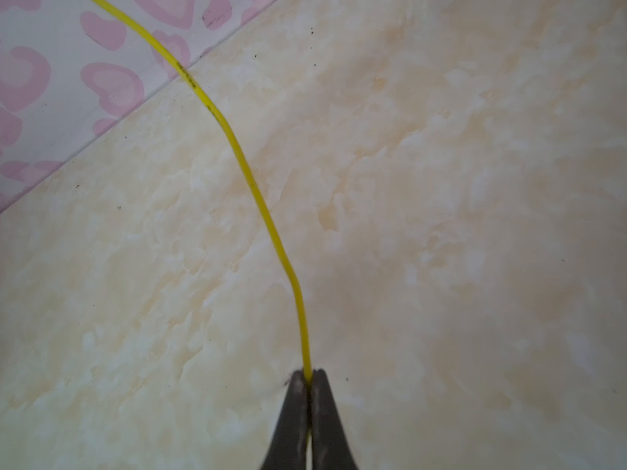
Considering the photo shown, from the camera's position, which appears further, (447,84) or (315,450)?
(447,84)

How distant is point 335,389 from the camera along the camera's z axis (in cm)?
15.4

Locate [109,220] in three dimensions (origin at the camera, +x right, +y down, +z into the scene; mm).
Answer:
(-201, -13, 254)

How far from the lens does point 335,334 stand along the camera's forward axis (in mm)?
164

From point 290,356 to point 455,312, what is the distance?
0.102m

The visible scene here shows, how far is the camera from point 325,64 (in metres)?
0.238

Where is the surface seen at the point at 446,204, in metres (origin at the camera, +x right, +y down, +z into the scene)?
(0.085, -0.018, 0.171)

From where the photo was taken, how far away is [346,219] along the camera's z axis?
0.186 meters

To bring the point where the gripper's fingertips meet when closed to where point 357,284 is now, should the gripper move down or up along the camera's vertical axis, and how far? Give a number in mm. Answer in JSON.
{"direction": "up", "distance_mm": 21}

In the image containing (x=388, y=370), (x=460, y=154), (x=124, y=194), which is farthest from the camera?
(x=124, y=194)

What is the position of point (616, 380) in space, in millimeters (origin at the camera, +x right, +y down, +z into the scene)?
(140, 63, 125)

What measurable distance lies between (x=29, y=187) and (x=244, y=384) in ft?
1.329

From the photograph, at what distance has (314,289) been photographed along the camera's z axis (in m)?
0.177

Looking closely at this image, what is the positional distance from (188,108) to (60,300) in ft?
0.699

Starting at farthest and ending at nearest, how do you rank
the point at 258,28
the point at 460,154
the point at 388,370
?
the point at 258,28 → the point at 460,154 → the point at 388,370

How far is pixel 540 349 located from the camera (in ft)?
0.445

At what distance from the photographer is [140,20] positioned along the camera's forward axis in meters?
0.277

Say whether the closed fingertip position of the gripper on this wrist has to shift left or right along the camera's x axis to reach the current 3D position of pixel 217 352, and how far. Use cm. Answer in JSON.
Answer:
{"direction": "left", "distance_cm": 6.4}

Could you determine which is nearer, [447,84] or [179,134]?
[447,84]

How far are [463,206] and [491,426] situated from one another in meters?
0.112

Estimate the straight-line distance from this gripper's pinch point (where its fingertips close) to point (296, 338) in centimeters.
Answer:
7.7

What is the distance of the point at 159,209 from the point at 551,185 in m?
0.293

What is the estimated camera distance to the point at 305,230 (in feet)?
0.631

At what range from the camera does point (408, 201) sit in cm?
17.8

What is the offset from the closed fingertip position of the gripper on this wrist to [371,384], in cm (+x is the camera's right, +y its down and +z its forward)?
(3.6, 2.9, 5.7)

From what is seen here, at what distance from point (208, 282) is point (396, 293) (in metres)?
0.137
